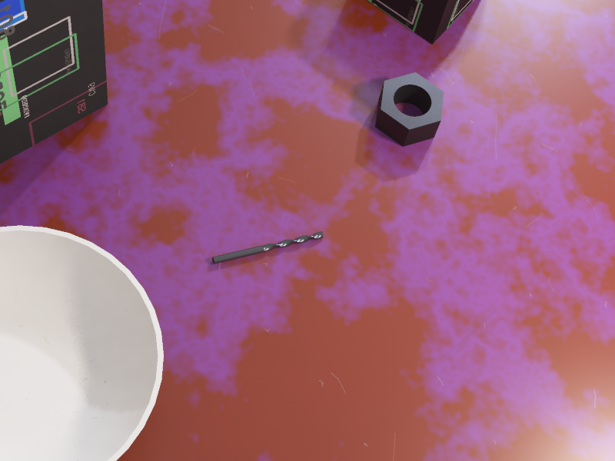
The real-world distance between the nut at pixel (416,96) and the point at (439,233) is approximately 3.8 in.
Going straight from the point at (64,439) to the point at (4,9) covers 8.9 in.
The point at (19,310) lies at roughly 25.0 in from the camera.
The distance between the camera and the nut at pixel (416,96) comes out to 28.8 in.
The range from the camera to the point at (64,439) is 23.8 in.
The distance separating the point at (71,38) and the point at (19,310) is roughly 6.1 in.
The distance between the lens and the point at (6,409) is 23.9 in.
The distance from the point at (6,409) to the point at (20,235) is 3.7 in.
